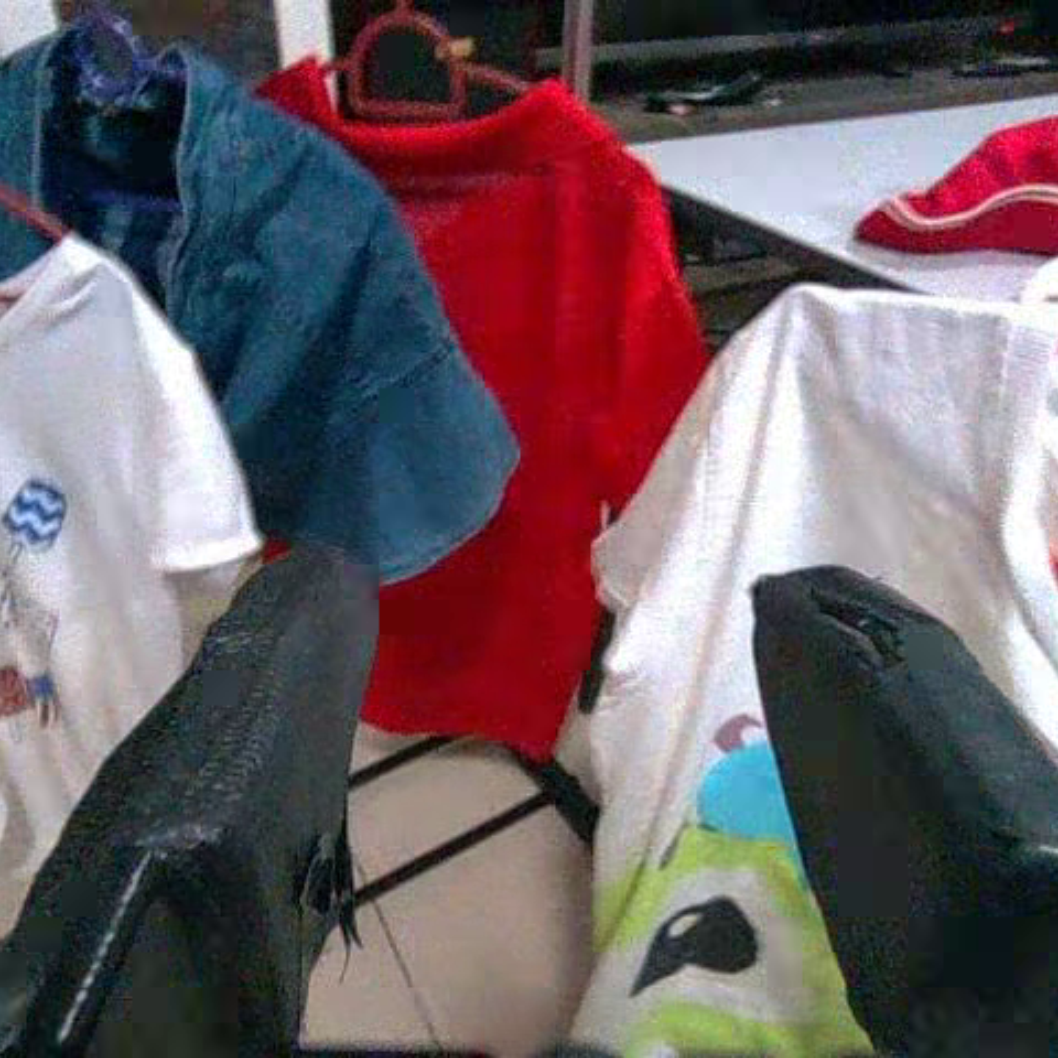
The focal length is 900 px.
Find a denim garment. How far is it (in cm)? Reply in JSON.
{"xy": [276, 254], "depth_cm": 47.4}
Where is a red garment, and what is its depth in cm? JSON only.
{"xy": [541, 225], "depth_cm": 57.0}
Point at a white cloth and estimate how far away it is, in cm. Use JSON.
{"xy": [12, 472], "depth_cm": 50.3}
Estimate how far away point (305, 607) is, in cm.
8.3
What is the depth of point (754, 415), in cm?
36.1
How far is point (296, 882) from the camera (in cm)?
7.0
